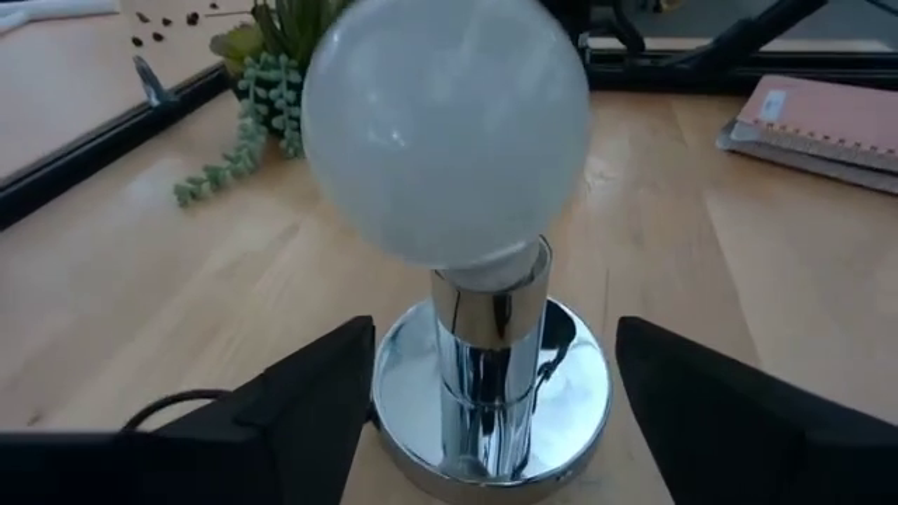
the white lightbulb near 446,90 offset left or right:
Left: 11 millimeters.
